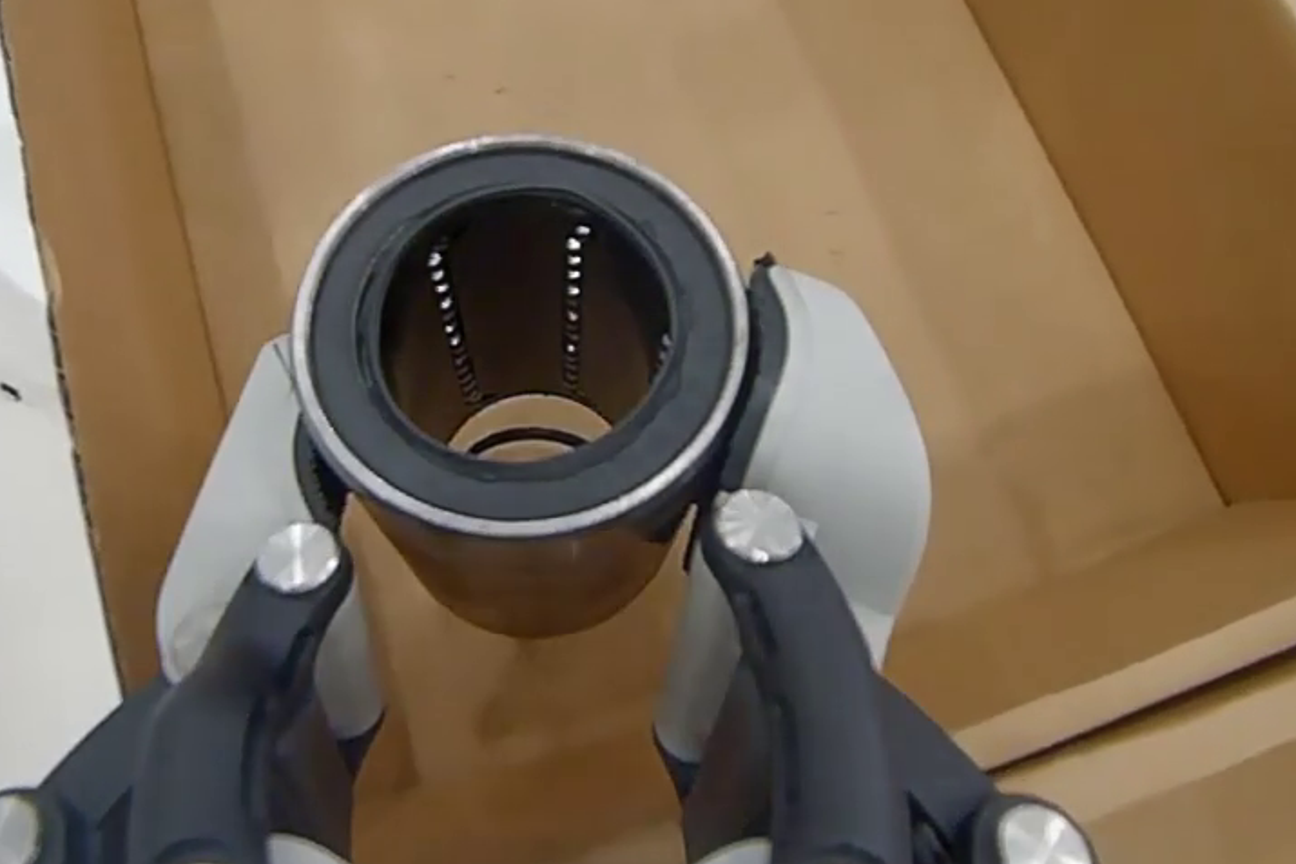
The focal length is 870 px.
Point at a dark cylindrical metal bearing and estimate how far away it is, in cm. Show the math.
Position in the image: (513, 506)
Endpoints: (364, 502), (713, 224)
Apparent size = sqrt((713 - 364)^2 + (502 - 224)^2) = 446 px
Actual size ≈ 5.3 cm
Distance from the camera = focal length * actual size / apparent size = 870 * 5.3 / 446 = 10.3 cm
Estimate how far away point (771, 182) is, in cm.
20.0
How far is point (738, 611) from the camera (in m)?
0.082
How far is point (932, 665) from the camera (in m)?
0.145
